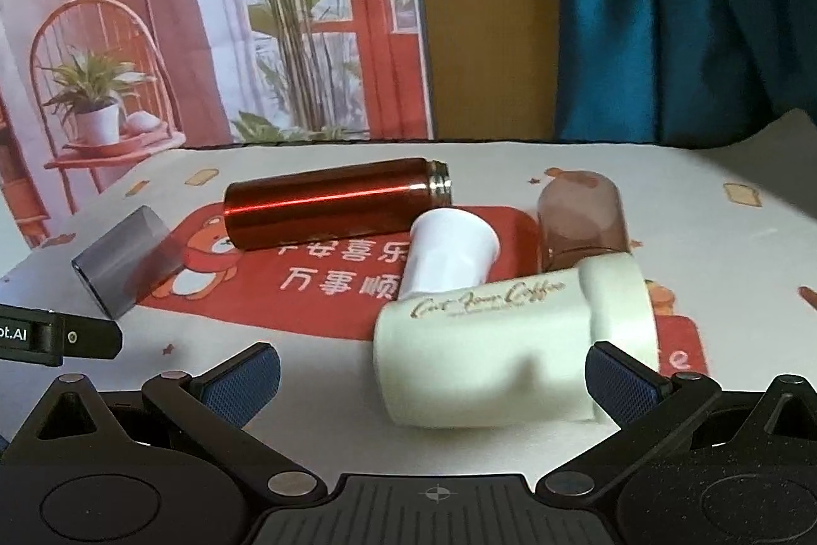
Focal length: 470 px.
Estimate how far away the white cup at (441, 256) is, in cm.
31.3
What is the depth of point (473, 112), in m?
0.71
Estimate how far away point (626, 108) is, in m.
0.52
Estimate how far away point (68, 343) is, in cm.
15.2
